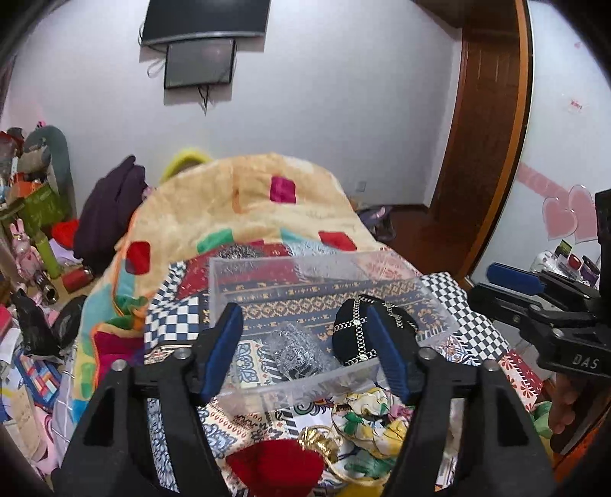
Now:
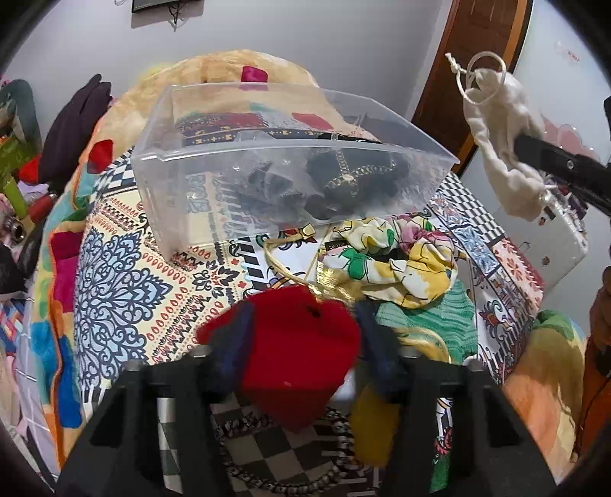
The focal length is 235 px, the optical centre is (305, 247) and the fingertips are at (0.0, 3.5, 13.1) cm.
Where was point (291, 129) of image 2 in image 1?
[320, 278]
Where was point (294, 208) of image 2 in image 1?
[322, 385]
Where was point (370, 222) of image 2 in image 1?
[374, 393]
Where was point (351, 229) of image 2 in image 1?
[356, 400]
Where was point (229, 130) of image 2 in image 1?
[265, 288]
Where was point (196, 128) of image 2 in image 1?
[235, 281]
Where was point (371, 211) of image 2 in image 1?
[379, 381]
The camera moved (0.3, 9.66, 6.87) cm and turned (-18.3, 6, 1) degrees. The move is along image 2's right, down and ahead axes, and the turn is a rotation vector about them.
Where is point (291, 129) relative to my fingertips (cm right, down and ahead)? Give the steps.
Match in image 1: (320, 278)
Lens distortion: too large to triangulate
Depth ≈ 28.2 cm
Right of the camera ≈ -1.9 cm
Down from the camera ≈ -15.5 cm
Offset = (right, down, depth) - fingertips = (-1.9, -15.5, 28.2) - (0.0, 3.5, 13.1) = (-1.9, -19.0, 15.1) cm
Between the fingers? no
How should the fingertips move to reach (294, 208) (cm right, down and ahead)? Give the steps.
Match in image 1: (322, 385)
Lens distortion: too large to triangulate
Depth ≈ 15.6 cm
Right of the camera = (x - centre x) × depth / focal length = (294 - 305) × 15.6 / 235 = -0.7 cm
Down from the camera = (y - centre y) × depth / focal length = (208 - 247) × 15.6 / 235 = -2.6 cm
Offset = (right, down, depth) - fingertips = (-0.7, -2.6, 15.6) - (0.0, 3.5, 13.1) = (-0.7, -6.1, 2.5) cm
Between the fingers? no
